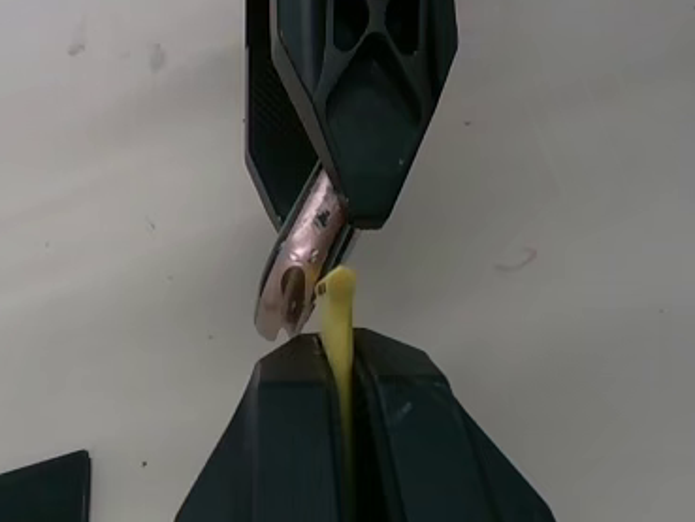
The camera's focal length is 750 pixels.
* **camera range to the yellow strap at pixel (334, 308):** 0.091m
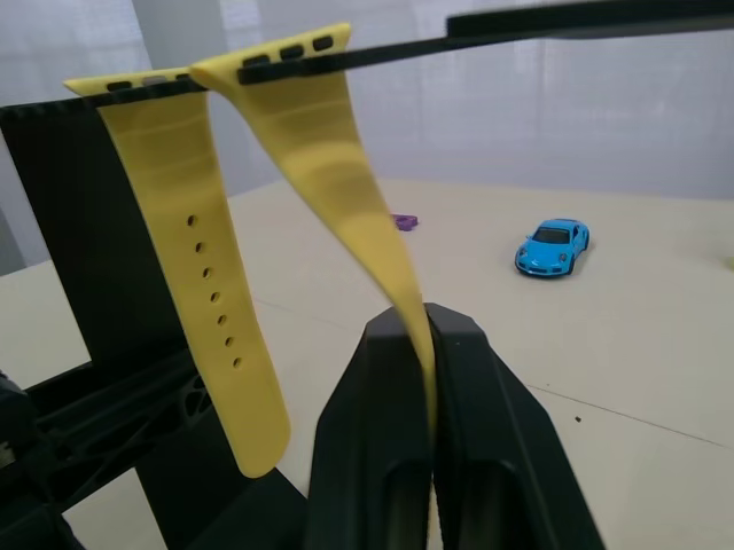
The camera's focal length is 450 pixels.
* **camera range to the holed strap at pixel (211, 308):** 0.105m
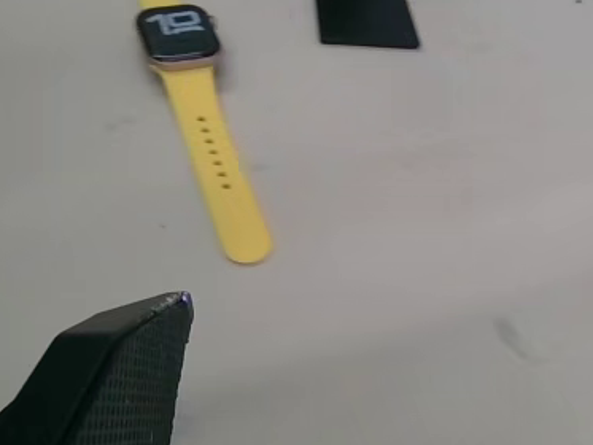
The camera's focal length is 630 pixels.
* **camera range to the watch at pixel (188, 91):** 0.280m
